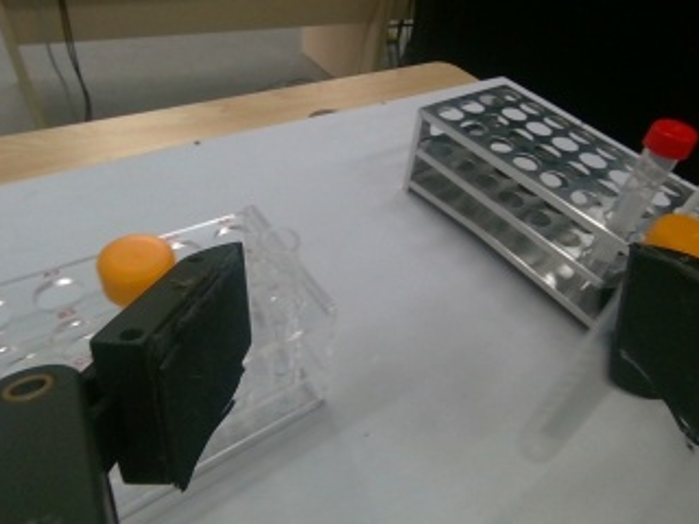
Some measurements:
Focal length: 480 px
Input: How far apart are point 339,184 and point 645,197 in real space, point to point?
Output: 22.2 centimetres.
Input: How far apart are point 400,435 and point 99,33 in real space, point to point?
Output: 147.1 centimetres.
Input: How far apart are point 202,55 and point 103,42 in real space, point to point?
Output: 41.6 centimetres.
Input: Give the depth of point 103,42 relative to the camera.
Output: 213.5 centimetres.
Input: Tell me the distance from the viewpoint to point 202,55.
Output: 215.4 centimetres.
